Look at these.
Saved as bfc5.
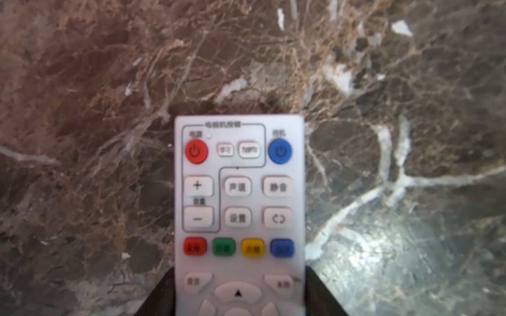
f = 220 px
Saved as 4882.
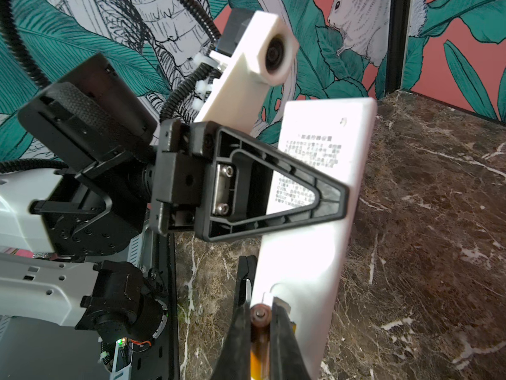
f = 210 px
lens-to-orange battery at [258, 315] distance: 3.4 in.
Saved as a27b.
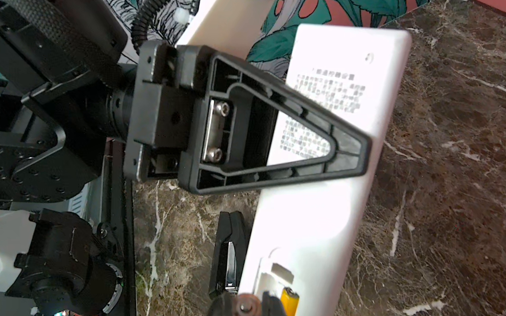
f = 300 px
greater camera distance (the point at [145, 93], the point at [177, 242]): The point at [177, 242].
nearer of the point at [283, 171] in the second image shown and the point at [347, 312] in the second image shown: The point at [283, 171] in the second image shown.
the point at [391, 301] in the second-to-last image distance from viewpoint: 11.4 in.
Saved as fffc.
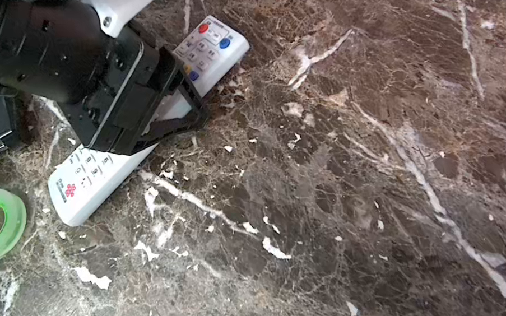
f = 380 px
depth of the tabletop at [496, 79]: 11.6 in.
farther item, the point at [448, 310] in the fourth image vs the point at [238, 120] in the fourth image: The point at [238, 120] in the fourth image.
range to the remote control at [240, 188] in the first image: 3.0 in.
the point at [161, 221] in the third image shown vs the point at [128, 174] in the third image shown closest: The point at [128, 174] in the third image shown.
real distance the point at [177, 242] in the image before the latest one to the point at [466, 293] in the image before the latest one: 13.9 in.
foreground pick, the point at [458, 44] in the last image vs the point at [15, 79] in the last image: The point at [15, 79] in the last image.
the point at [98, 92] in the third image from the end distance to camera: 5.8 in.
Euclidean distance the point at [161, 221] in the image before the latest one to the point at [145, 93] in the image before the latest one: 14.6 in.
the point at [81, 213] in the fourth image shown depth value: 10.7 in.
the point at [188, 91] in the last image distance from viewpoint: 10.4 in.
